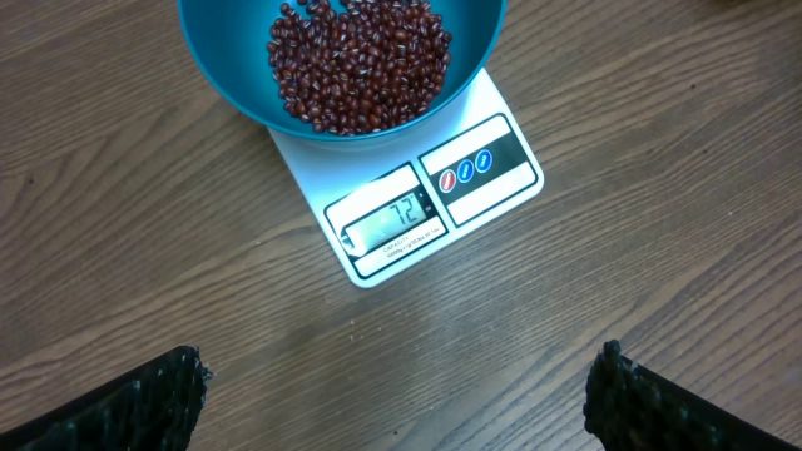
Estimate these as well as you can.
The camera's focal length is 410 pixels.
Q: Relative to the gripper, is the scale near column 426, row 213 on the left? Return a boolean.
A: false
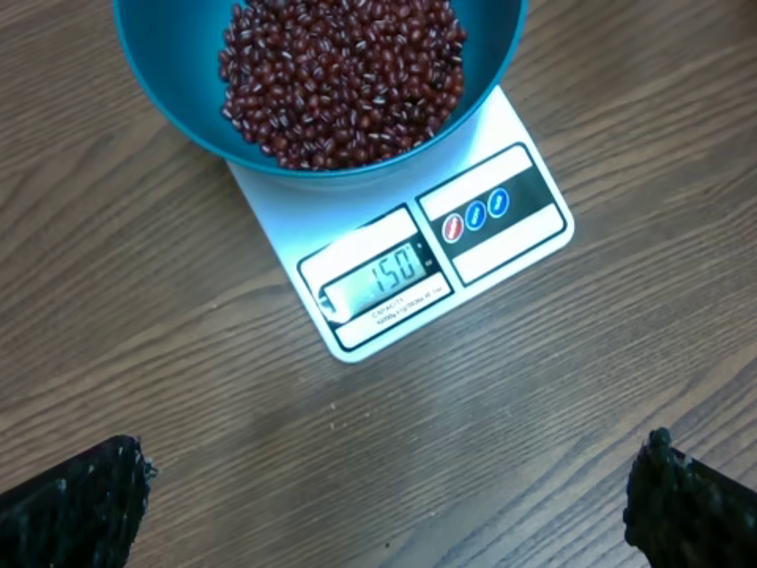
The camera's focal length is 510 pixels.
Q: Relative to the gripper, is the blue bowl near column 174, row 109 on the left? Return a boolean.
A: true
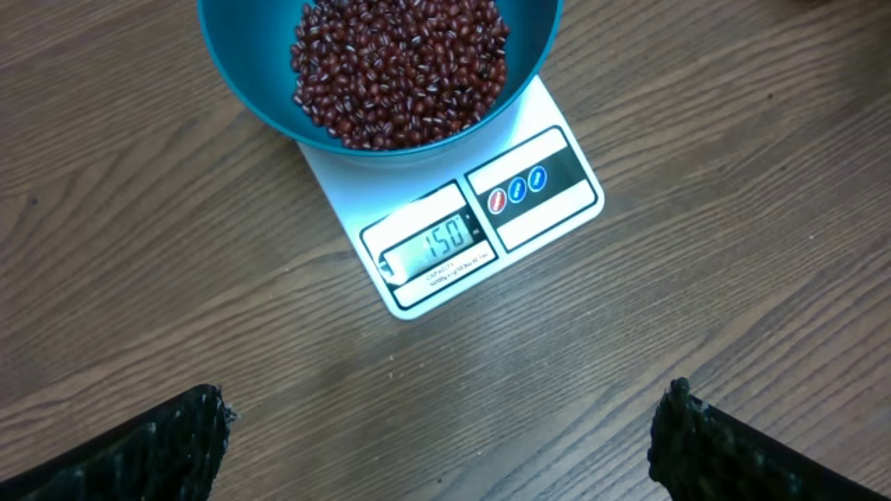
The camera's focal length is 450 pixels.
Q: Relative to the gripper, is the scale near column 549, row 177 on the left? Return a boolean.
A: false
